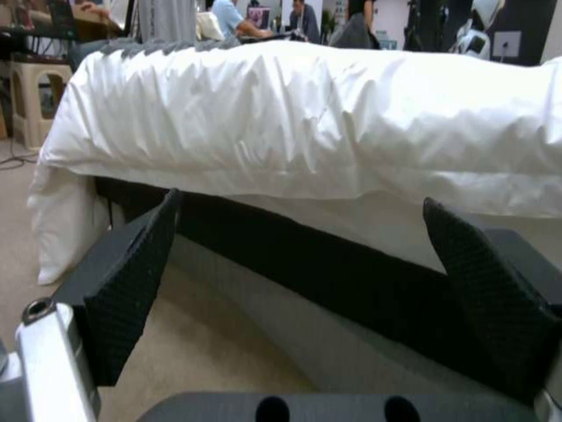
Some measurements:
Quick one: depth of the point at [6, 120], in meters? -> Approximately 1.952 m.
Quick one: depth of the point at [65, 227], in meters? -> Approximately 0.851 m.
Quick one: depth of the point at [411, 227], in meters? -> Approximately 0.418 m.
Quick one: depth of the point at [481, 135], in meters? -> Approximately 0.325 m.
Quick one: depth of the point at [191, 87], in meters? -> Approximately 0.558 m.
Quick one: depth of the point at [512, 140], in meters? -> Approximately 0.314 m.
